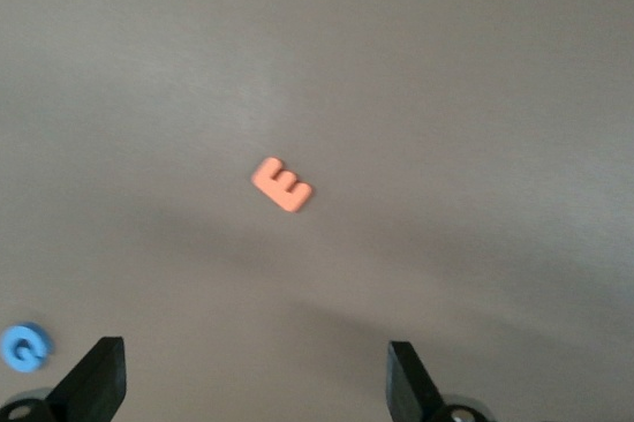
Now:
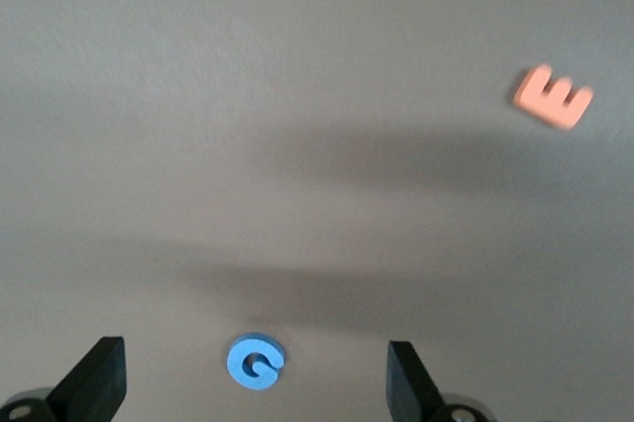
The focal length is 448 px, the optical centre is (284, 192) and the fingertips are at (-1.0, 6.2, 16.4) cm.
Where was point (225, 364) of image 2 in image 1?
out of view
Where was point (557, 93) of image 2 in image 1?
[282, 181]
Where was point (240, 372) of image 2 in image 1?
[8, 355]
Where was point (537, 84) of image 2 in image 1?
[268, 171]
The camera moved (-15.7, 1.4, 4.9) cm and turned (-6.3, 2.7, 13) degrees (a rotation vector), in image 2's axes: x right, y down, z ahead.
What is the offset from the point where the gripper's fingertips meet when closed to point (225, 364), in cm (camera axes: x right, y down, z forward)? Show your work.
Match in image 1: out of view, so can't triangulate
Estimated depth ≈ 27.2 cm
Right of the camera = (x - centre x) × depth / focal length = (225 - 284) × 27.2 / 448 = -3.6 cm
Down from the camera = (y - centre y) × depth / focal length = (364 - 192) × 27.2 / 448 = 10.4 cm
From the fingertips = (right, down, depth) - fingertips = (-3.6, 10.4, 27.2) - (-1.0, 6.2, 16.4) = (-2.6, 4.2, 10.8) cm
Would the fingertips close on that exact spot? no
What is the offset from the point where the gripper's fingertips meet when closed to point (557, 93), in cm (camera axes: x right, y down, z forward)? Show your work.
Match in image 1: (282, 181)
Lens distortion: small
Corrected for the turn = (282, 181) rotated by (6.3, -2.7, -13) degrees = (253, 135)
Parallax in x = 253 - 557 = -304 px
Pixels from centre = 253 - 284 = -31 px
Depth = (focal length × move right - pixels from centre × move ahead) / parallax = (448 × (-15.7) - (-31) × 4.9) / (-304) = (-7033.6 - (-151.9)) / (-304) = -6881.7 / (-304) = 22.6 cm
Right of the camera = (x - centre x) × depth / focal length = (557 - 284) × 22.6 / 448 = 13.8 cm
Down from the camera = (y - centre y) × depth / focal length = (93 - 192) × 22.6 / 448 = -5.0 cm
From the fingertips = (right, down, depth) - fingertips = (13.8, -5.0, 22.6) - (-1.0, 6.2, 16.4) = (14.8, -11.2, 6.2) cm
Would the fingertips close on that exact spot? no
